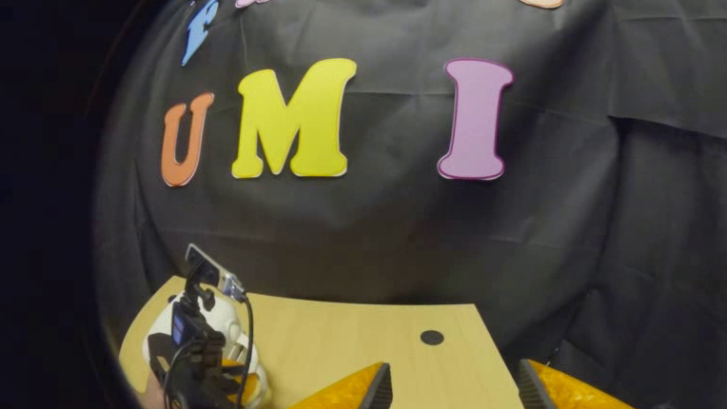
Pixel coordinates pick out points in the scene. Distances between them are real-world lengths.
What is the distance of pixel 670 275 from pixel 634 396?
492 mm

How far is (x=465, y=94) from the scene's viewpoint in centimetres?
70.5

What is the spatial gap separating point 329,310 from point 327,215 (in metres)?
0.302

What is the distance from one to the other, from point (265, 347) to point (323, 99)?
0.690 meters

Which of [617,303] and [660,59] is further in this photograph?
[617,303]

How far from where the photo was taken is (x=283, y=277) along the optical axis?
901mm

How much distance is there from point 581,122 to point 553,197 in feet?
0.930

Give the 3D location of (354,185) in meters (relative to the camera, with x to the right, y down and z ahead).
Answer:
(-0.023, -0.055, 0.792)

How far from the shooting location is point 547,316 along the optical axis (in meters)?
0.843

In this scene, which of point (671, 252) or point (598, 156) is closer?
point (671, 252)

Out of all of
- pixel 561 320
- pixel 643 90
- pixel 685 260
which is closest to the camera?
pixel 685 260

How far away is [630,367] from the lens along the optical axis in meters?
0.575

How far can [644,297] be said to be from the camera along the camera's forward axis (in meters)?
0.597

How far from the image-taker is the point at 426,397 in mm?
480

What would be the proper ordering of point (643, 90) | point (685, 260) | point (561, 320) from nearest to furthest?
point (685, 260) → point (643, 90) → point (561, 320)

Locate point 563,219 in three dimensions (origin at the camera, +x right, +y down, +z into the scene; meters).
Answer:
(0.574, 0.029, 0.771)

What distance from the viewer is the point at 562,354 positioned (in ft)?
2.919

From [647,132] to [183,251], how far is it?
4.991 ft

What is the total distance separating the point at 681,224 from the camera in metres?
0.503

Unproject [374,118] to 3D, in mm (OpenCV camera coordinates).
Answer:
(17, -242, 750)

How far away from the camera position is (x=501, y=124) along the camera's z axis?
717 mm

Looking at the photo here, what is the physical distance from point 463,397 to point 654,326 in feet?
2.137
